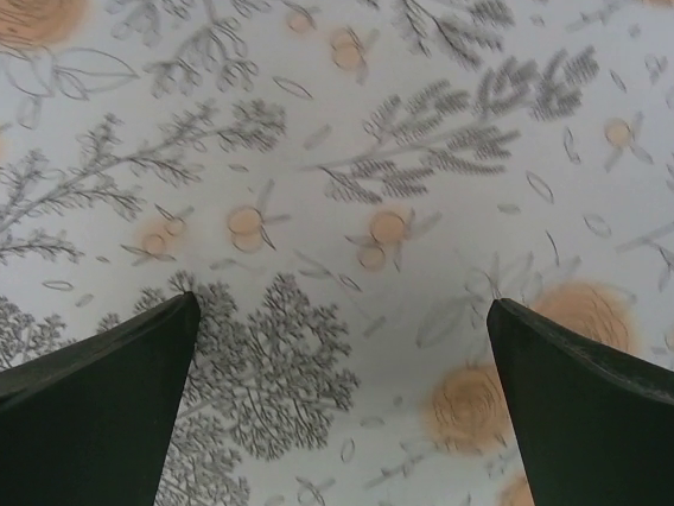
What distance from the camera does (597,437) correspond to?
0.084 m

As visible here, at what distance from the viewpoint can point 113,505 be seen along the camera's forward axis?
0.100 meters

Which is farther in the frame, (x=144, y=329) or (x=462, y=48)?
(x=462, y=48)

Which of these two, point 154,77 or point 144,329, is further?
point 154,77

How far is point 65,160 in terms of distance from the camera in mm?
153

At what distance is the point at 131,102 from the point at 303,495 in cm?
14.3

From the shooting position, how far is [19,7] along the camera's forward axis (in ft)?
0.503

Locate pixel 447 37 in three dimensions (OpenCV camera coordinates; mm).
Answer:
(39, -75, 161)

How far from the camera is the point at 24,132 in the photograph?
0.502ft

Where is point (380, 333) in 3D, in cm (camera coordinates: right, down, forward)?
(1.5, 2.7, 15.8)

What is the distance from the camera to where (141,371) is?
0.112 metres

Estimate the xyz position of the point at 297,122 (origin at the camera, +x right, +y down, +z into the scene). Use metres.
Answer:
(-0.013, -0.044, 0.158)

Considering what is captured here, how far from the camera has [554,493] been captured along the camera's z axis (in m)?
0.102

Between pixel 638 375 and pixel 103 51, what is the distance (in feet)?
0.573

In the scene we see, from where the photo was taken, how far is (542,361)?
107 millimetres

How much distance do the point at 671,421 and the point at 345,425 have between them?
0.108 m

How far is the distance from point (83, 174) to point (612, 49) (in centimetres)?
18.9

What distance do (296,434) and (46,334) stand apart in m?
0.087

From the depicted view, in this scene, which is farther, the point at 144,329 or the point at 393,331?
the point at 393,331

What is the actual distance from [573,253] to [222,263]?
122mm

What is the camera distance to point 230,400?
15.5 centimetres
